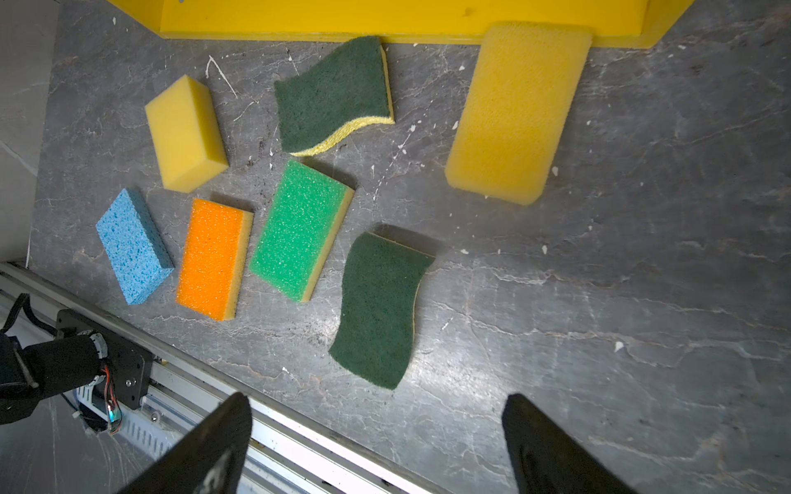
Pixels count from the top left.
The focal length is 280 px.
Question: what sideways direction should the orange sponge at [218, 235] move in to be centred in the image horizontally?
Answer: Right

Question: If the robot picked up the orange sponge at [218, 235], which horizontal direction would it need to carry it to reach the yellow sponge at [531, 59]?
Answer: Right

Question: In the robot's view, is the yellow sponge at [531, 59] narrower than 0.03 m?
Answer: No

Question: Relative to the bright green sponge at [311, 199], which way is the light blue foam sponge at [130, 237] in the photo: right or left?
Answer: Left

